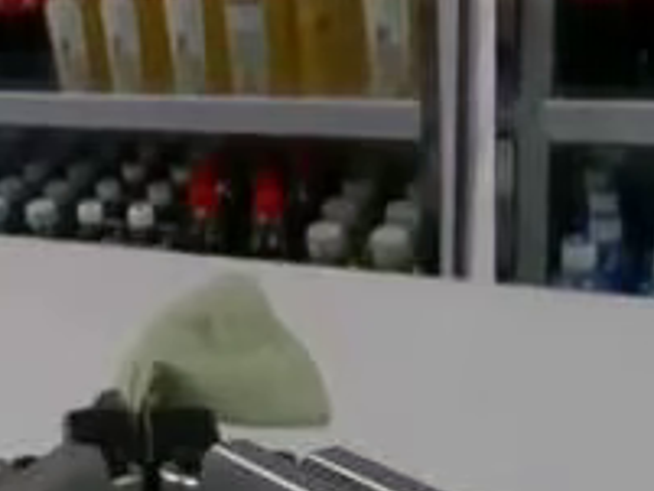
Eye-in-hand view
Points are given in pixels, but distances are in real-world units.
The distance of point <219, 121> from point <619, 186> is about 0.442 m.
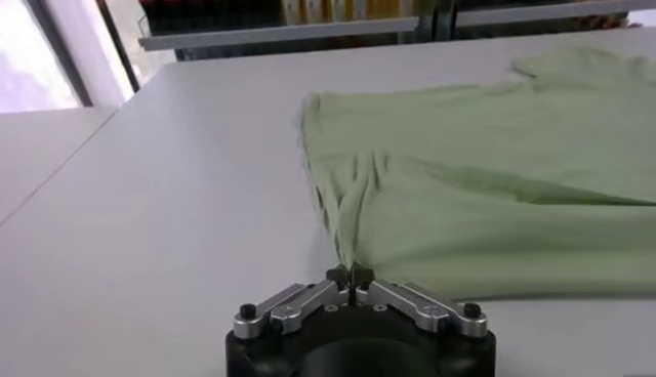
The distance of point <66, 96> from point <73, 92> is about 0.058 m.
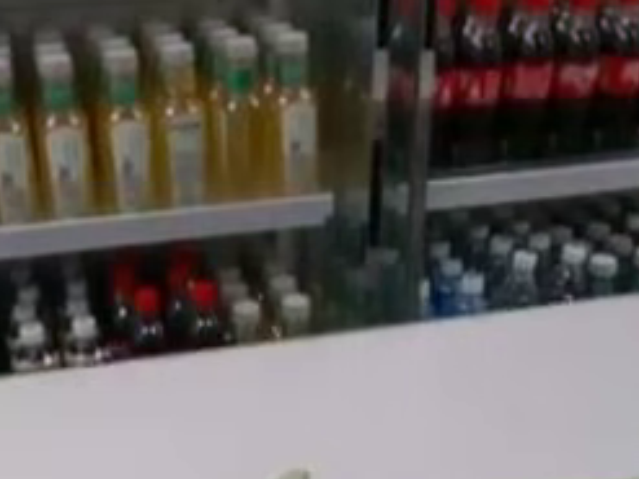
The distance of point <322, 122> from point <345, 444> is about 0.694 m.
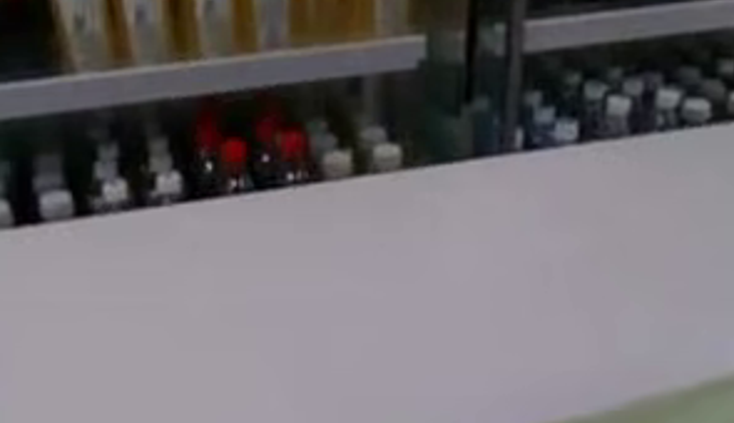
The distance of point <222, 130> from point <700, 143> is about 0.686 m.
